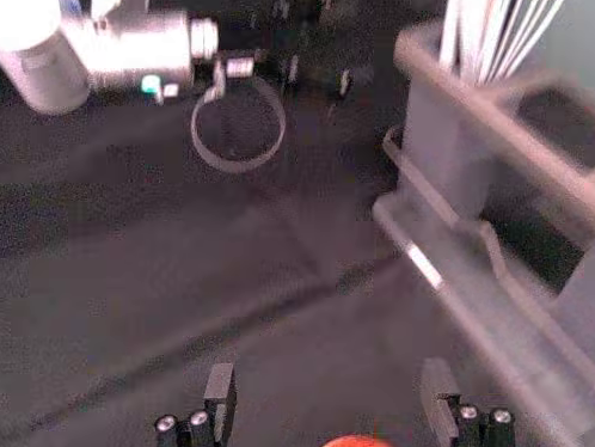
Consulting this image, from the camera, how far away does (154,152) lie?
0.478 metres

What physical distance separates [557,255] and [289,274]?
213 mm

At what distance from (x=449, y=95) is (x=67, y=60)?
282mm

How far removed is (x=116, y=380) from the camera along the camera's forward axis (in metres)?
0.319

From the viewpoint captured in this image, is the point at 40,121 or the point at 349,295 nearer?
the point at 349,295

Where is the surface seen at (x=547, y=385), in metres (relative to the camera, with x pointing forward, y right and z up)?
(0.301, 0.159, -0.103)

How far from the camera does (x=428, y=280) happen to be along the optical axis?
35.6 cm

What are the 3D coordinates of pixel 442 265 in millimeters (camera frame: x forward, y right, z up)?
(367, 113, -33)

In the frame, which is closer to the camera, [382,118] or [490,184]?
[490,184]

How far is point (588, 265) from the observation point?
223mm

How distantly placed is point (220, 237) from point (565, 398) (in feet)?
0.896

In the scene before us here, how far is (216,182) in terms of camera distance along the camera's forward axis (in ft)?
1.463

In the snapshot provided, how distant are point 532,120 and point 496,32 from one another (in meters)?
0.058

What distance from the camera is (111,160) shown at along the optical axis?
0.470 metres

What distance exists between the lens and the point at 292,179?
0.448 m

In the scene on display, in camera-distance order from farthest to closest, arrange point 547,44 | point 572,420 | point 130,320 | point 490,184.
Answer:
point 547,44 > point 130,320 > point 490,184 > point 572,420

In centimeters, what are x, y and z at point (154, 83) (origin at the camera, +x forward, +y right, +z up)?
(38.0, -11.7, 11.5)

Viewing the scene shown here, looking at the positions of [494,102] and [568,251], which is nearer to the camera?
[494,102]

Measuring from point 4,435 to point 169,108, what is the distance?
0.356m

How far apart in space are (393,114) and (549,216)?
201 millimetres

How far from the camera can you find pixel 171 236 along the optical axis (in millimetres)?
402

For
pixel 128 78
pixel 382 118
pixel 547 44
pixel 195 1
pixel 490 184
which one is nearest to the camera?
pixel 490 184

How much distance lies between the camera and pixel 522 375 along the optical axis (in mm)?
307
